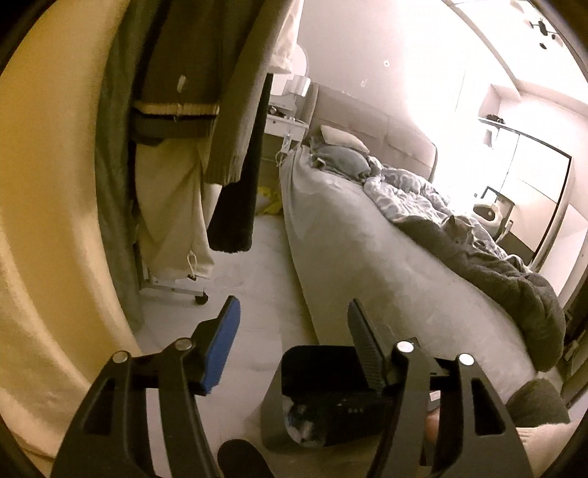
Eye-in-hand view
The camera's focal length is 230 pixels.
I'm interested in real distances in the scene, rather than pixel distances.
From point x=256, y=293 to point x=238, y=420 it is 524 millimetres.
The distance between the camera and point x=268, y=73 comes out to 417 millimetres.
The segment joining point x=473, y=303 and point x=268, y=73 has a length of 780 millimetres.
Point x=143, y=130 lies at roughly 284 millimetres from the camera.
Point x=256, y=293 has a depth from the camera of 904 millimetres.
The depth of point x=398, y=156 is 1870 millimetres.
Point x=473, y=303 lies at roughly 451 millimetres from the camera.
